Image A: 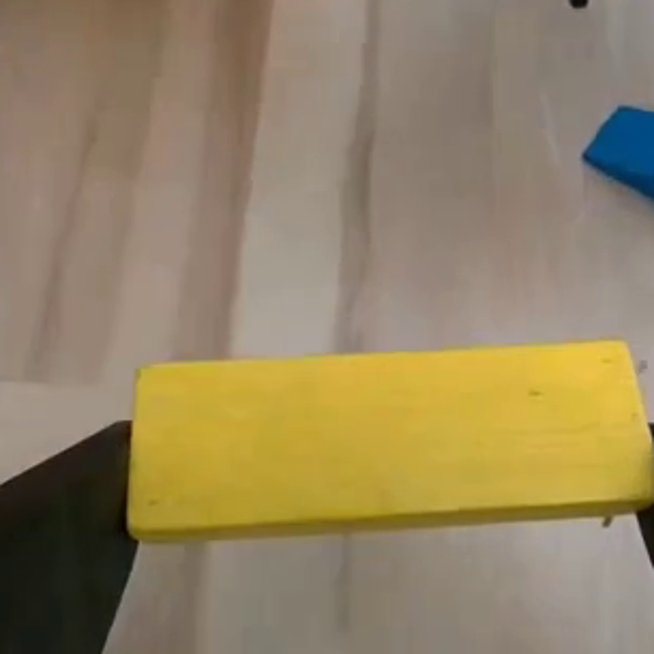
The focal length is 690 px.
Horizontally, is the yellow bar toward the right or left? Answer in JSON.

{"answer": "right"}

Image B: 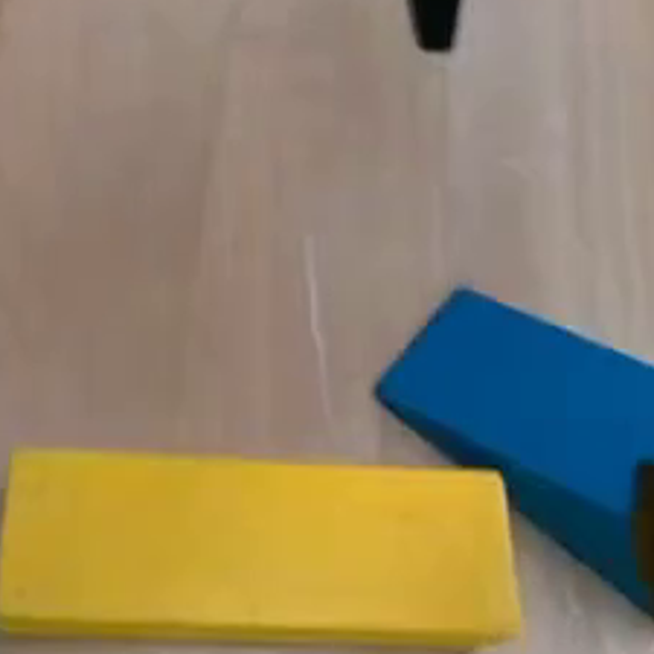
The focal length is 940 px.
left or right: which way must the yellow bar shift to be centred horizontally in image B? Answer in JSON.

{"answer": "right"}

